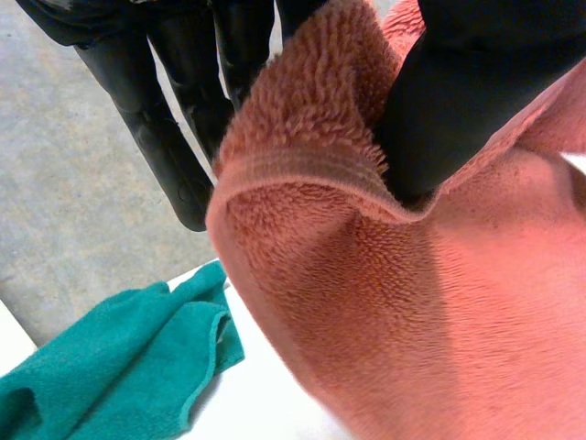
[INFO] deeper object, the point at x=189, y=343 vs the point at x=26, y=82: The point at x=26, y=82
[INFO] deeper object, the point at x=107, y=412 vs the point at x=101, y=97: The point at x=101, y=97
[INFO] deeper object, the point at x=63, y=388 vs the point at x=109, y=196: The point at x=109, y=196
